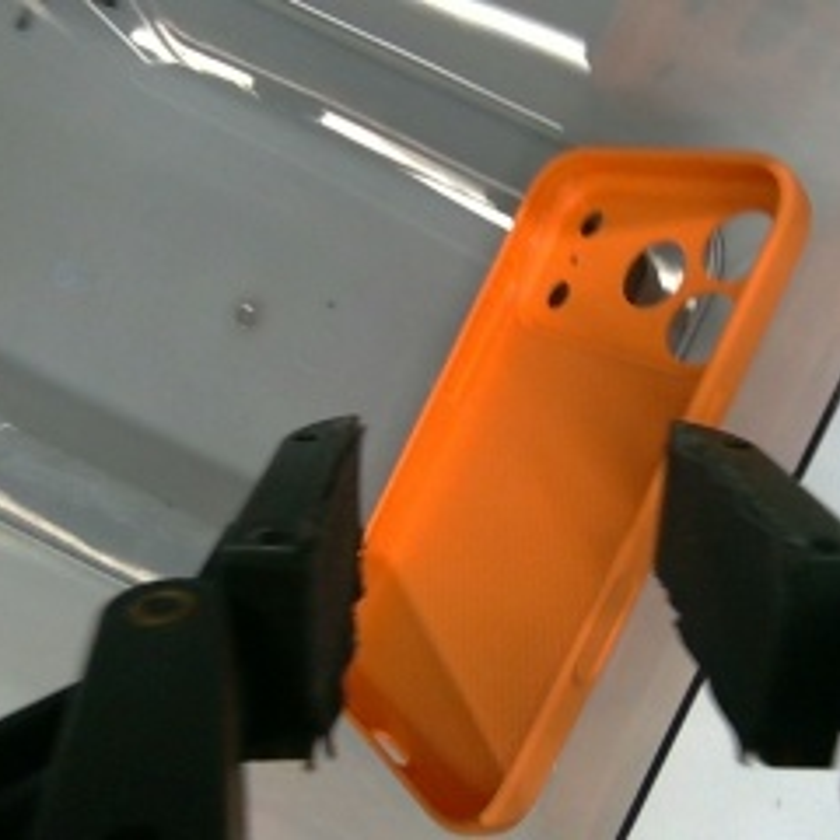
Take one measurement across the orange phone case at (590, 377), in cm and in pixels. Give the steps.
True size ≈ 15.2 cm
Edges: (399, 772), (699, 155)
Apparent size = √((699 − 399)² + (772 − 155)²) = 686 px
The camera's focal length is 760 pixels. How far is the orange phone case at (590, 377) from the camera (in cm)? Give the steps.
Depth = focal length × true size ÷ apparent size = 760 × 15.2 ÷ 686 = 16.8 cm
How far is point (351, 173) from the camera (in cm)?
21.0
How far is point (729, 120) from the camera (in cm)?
20.7
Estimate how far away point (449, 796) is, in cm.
16.0
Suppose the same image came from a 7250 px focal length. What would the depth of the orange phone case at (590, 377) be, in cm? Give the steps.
Depth = focal length × true size ÷ apparent size = 7250 × 15.2 ÷ 686 = 160.6 cm
